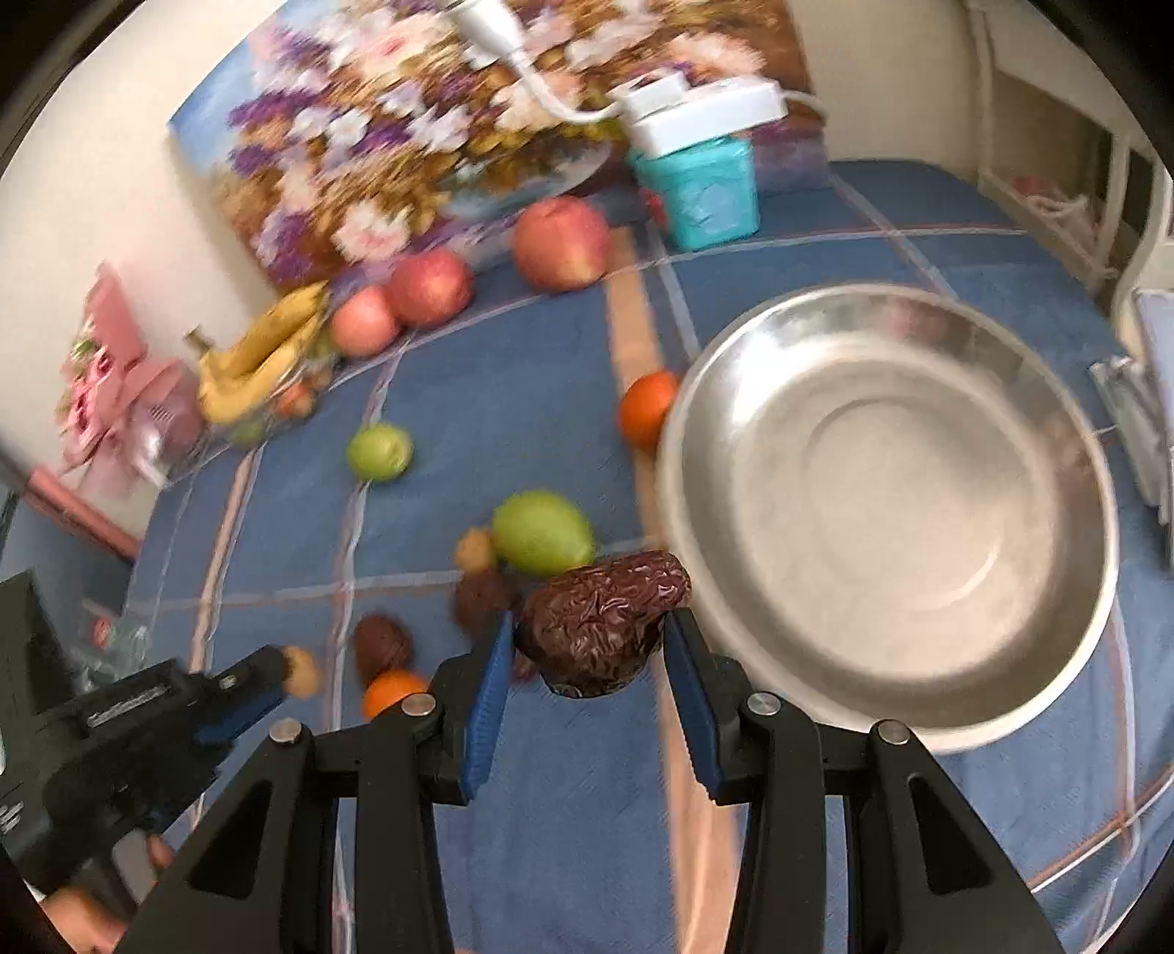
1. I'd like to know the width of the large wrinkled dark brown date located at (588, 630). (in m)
0.031 metres
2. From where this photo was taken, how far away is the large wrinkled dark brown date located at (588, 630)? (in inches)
4.2 inches
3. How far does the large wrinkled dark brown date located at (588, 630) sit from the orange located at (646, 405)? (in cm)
12.3 centimetres
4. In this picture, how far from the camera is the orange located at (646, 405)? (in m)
0.201 metres
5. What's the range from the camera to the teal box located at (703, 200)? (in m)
0.260 metres
